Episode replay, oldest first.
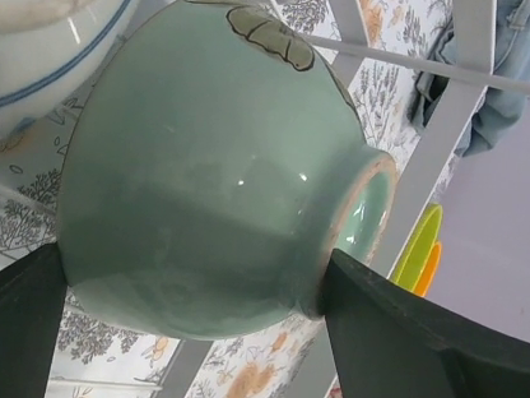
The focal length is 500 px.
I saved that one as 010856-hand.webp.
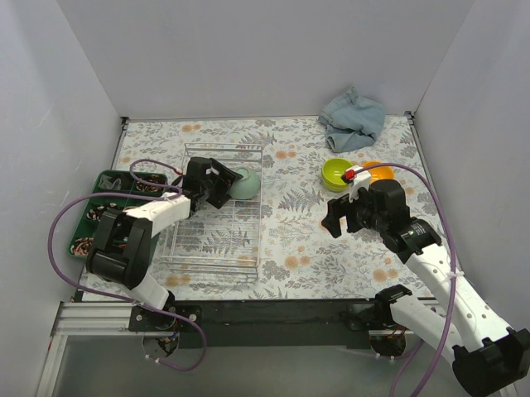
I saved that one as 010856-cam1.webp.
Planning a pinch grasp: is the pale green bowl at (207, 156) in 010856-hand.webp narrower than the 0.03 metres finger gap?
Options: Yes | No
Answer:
No
